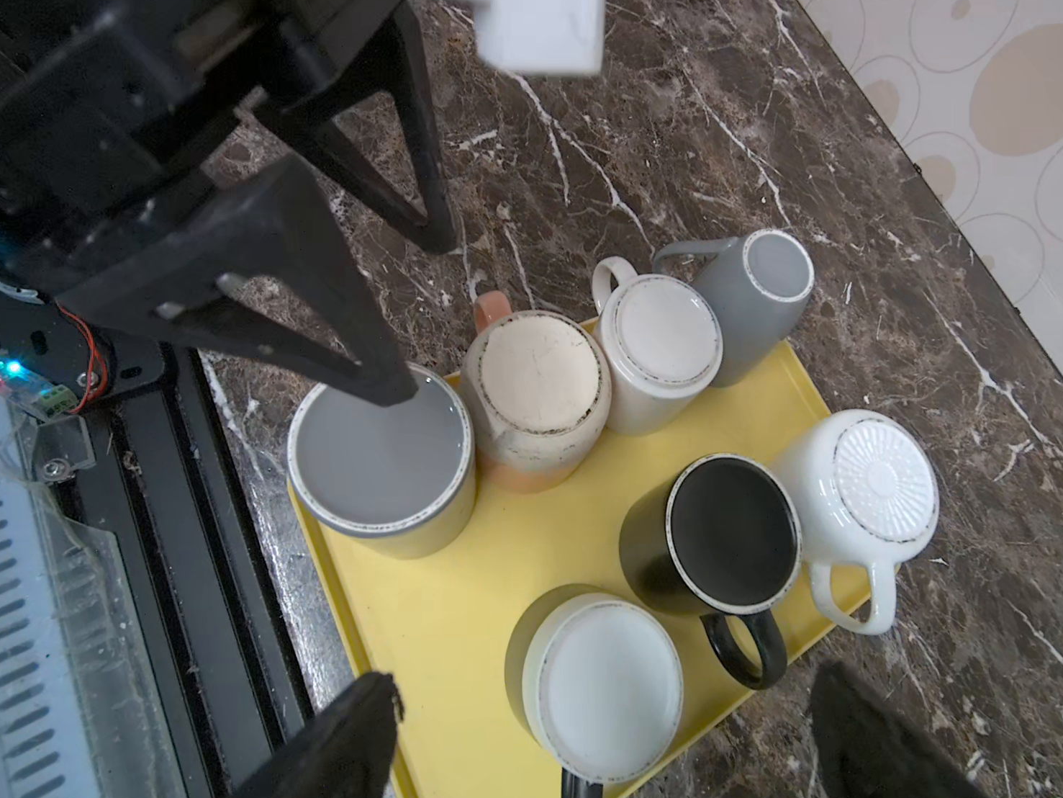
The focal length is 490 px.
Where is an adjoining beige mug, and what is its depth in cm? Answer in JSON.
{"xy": [535, 369], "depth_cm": 26.3}
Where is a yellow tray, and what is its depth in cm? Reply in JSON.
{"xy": [425, 614], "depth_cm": 29.7}
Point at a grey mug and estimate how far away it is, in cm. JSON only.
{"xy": [756, 281], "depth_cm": 30.9}
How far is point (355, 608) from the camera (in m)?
0.289
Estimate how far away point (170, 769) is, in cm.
24.7
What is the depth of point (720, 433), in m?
0.383
